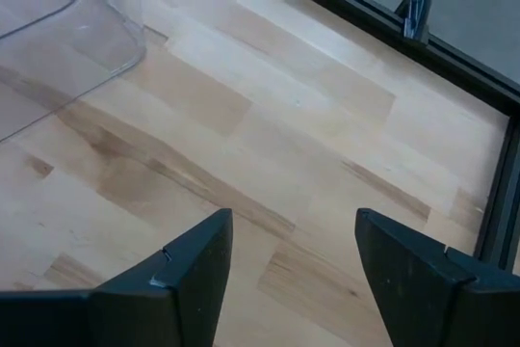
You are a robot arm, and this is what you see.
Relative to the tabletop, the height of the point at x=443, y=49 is 2.0 centimetres.
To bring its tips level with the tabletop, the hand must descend 13.5 centimetres.
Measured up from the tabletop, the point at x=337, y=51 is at 0.0 centimetres.
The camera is 24.1 centimetres above the tabletop.
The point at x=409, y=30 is 2.4 centimetres above the tabletop.
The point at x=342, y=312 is 0.0 centimetres above the tabletop.
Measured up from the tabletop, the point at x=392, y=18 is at 1.9 centimetres.
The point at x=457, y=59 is 1.9 centimetres above the tabletop.
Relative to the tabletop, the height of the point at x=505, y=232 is 1.8 centimetres.
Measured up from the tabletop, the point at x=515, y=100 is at 1.9 centimetres.
